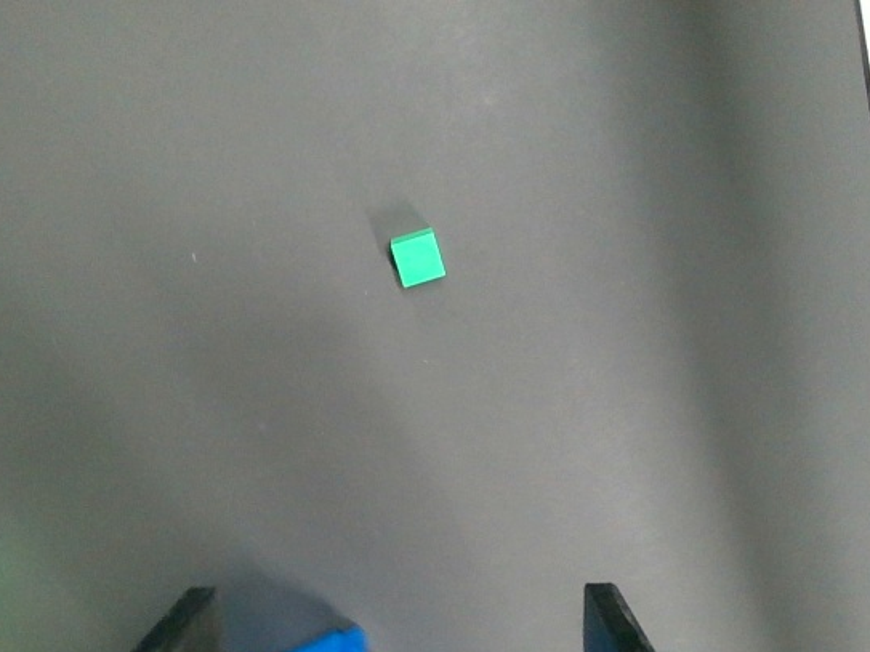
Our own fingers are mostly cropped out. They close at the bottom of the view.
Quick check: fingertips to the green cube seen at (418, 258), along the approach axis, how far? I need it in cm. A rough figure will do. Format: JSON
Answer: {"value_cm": 34}
